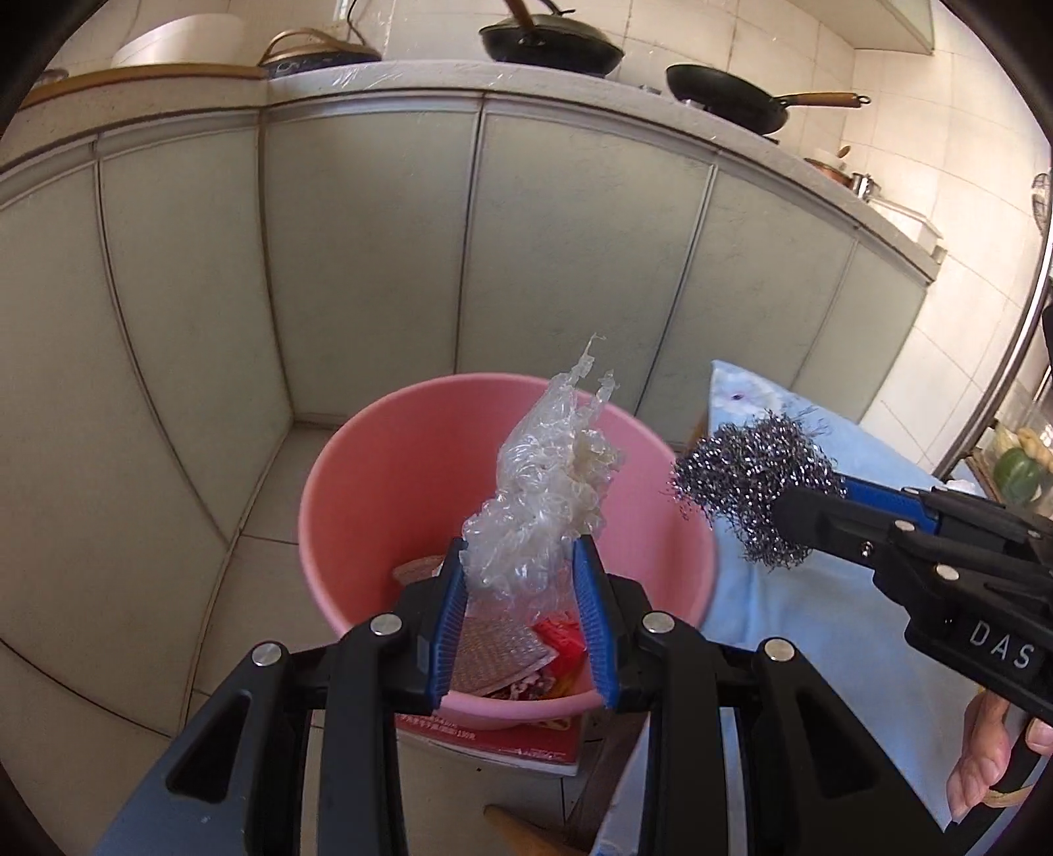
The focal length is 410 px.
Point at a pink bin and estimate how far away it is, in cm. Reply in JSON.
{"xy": [396, 482], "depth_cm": 27.4}
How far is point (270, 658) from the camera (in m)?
0.061
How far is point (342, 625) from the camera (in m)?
0.138
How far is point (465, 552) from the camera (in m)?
0.110
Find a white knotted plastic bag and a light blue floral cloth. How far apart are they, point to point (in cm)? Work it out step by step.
White knotted plastic bag: at (557, 465), depth ~ 13.0 cm
Light blue floral cloth: at (824, 604), depth ~ 18.9 cm
Difference in the image plane ~ 20.1 cm
Depth difference = 18.9 - 13.0 = 5.9 cm
Distance = sqrt(difference in the image plane**2 + depth difference**2) = sqrt(20.1**2 + 5.9**2) = 20.9 cm
